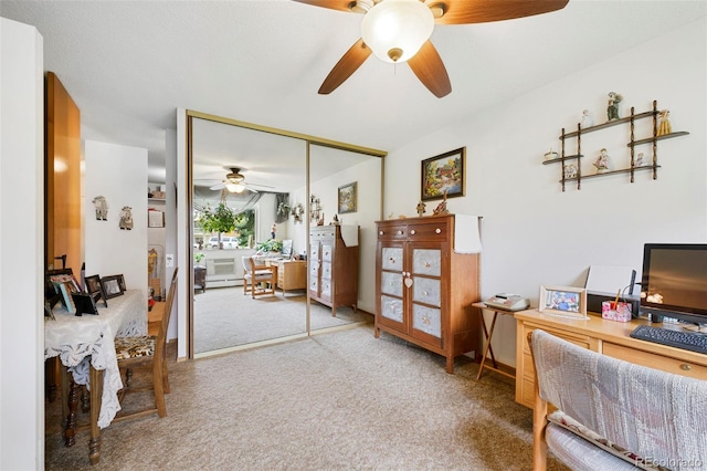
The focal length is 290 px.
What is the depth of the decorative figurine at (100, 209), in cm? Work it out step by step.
Edges: (98, 195), (104, 221)
Physical span across the view ≈ 28.2 cm
Apparent span = √((104 - 98)² + (221 - 195)²) = 27 px
Depth = focal length × physical span / apparent span = 290 × 28.2 / 27 = 302.9 cm
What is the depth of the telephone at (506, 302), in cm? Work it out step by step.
Edges: (485, 299), (529, 306)
Physical span across the view ≈ 35.1 cm
Apparent span = √((529 - 485)² + (306 - 299)²) = 45 px
Depth = focal length × physical span / apparent span = 290 × 35.1 / 45 = 226.2 cm
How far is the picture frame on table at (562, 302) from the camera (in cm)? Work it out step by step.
Edges: (539, 301), (586, 304)
Physical span across the view ≈ 32.5 cm
Apparent span = √((586 - 539)² + (304 - 301)²) = 47 px
Depth = focal length × physical span / apparent span = 290 × 32.5 / 47 = 200.5 cm
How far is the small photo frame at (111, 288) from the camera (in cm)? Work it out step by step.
Edges: (111, 275), (115, 297)
Physical span across the view ≈ 17.7 cm
Apparent span = √((115 - 111)² + (297 - 275)²) = 22 px
Depth = focal length × physical span / apparent span = 290 × 17.7 / 22 = 233.3 cm
